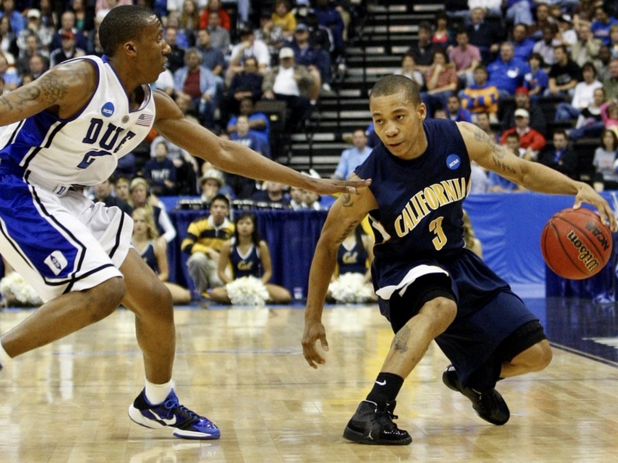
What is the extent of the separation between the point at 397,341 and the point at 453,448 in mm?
510

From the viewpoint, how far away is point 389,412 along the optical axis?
4.18 metres

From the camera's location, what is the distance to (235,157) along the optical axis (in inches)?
177

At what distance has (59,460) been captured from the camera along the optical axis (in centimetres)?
387

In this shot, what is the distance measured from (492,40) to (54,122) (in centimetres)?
1355

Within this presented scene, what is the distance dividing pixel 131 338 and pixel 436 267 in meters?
4.43

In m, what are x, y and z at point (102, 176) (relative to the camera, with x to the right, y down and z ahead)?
(-0.90, -0.24, 4.30)

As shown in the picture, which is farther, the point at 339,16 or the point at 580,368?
the point at 339,16

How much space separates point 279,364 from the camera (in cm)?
661

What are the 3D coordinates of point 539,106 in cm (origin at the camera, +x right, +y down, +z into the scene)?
(347, -188, 1495)

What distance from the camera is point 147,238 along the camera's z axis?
11.3 meters

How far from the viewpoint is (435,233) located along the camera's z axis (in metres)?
4.49

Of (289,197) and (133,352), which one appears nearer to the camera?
(133,352)

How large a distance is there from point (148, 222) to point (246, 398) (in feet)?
20.4

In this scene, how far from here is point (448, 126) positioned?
15.2 ft

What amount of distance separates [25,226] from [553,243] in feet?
8.58

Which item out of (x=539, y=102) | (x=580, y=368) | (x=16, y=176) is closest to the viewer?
(x=16, y=176)

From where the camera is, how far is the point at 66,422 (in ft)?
15.4

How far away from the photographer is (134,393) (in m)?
5.57

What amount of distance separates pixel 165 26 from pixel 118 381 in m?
12.0

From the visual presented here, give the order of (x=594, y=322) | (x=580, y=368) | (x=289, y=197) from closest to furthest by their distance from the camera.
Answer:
(x=580, y=368) → (x=594, y=322) → (x=289, y=197)

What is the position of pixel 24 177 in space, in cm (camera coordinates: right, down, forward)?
(-116, -22, 405)

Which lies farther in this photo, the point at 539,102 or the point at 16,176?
the point at 539,102
